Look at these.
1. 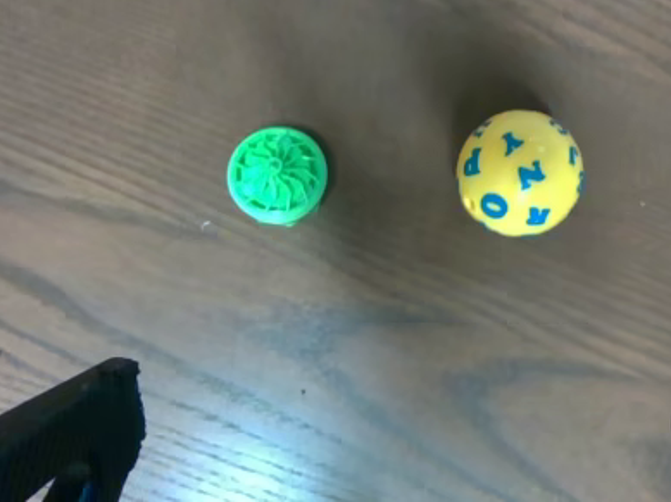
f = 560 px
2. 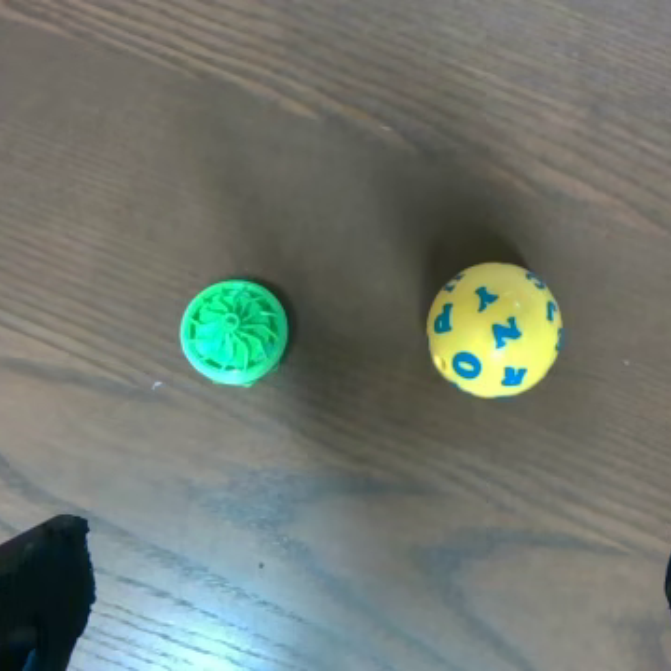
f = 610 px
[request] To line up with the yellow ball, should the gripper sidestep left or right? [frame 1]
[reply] Right.
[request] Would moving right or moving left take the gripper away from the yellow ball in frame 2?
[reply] Left.
